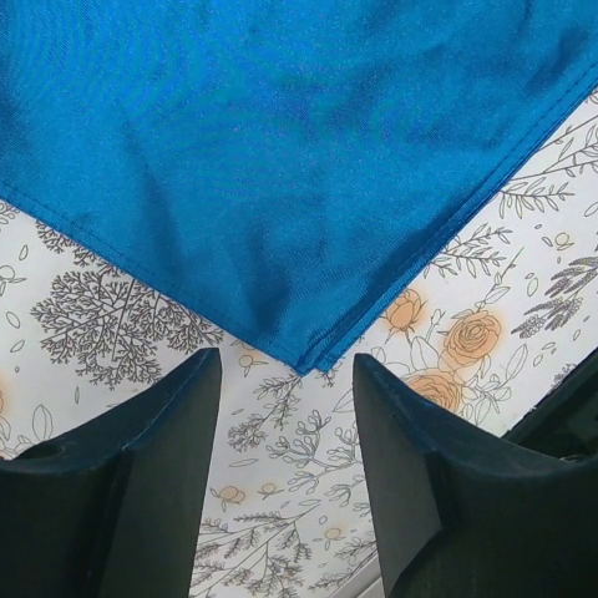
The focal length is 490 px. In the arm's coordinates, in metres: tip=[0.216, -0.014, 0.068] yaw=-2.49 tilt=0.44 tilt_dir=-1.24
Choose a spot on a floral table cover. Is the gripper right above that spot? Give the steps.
Floral table cover: at (26, 335)
Spot straight below the gripper: (267, 290)
Offset right in the image ≈ -0.097 m
Offset up in the image ≈ -0.014 m
Image right, in the arm's axes = (cos(yaw), sin(yaw)) = (cos(-2.49), sin(-2.49)) = (-0.795, -0.606)
Image up, in the arm's axes = (-sin(yaw), cos(yaw)) = (0.606, -0.795)
Move = offset right × image right + offset up × image up = -0.097 × (-0.795, -0.606) + (-0.014) × (0.606, -0.795) = (0.069, 0.070) m
Goal = tip + move = (0.216, -0.014) + (0.069, 0.070) = (0.285, 0.056) m
Length of the move = √(0.069² + 0.070²) = 0.098 m
Lined up (within 0.02 m)? 0.098 ≥ 0.02, so no
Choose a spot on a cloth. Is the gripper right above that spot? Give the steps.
Cloth: at (297, 148)
Spot straight below the gripper: (267, 290)
Offset right in the image ≈ 0.012 m
Offset up in the image ≈ 0.055 m
Image right, in the arm's axes = (cos(yaw), sin(yaw)) = (cos(-2.49), sin(-2.49)) = (-0.795, -0.606)
Image up, in the arm's axes = (-sin(yaw), cos(yaw)) = (0.606, -0.795)
Move = offset right × image right + offset up × image up = 0.012 × (-0.795, -0.606) + 0.055 × (0.606, -0.795) = (0.024, -0.051) m
Goal = tip + move = (0.216, -0.014) + (0.024, -0.051) = (0.240, -0.065) m
Length of the move = √(0.024² + (-0.051)²) = 0.056 m
Lined up (within 0.02 m)? 0.056 ≥ 0.02, so no
